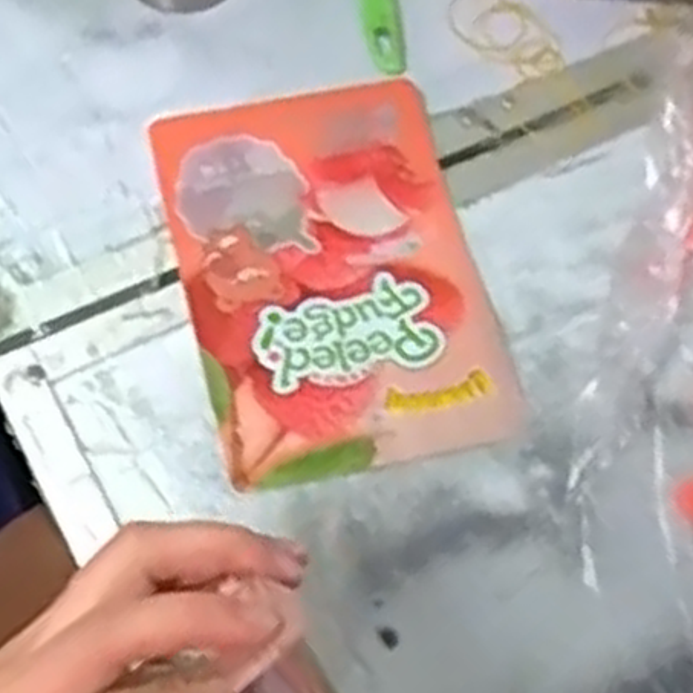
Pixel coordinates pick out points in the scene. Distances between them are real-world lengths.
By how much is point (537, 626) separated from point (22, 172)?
0.366 metres

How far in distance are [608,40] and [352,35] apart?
0.160 metres

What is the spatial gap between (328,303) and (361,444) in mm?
84

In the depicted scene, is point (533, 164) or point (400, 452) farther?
point (533, 164)

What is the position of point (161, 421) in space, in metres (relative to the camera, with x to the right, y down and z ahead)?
(-0.093, 0.038, 0.574)

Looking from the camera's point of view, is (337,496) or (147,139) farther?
(147,139)

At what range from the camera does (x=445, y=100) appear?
0.689m

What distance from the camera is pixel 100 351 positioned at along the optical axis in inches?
23.26

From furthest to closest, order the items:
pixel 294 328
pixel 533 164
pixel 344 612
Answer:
pixel 533 164, pixel 294 328, pixel 344 612

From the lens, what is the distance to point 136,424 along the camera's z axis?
1.886 feet

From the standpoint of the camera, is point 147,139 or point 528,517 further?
point 147,139

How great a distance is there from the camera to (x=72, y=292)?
60.6 cm

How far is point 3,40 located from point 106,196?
0.427 ft

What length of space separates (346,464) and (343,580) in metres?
0.060

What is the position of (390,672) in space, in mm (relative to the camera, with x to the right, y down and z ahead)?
(21, 151, 529)

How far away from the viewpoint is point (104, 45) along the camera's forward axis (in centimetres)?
68.8

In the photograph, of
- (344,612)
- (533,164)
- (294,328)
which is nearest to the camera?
(344,612)

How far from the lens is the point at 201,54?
2.264ft

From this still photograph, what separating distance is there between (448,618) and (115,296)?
9.46 inches

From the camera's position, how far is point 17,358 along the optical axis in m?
0.584

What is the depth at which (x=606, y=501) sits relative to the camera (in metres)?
0.577

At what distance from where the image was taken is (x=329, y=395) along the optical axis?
0.589 m

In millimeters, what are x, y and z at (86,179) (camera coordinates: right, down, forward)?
(-144, -92, 635)
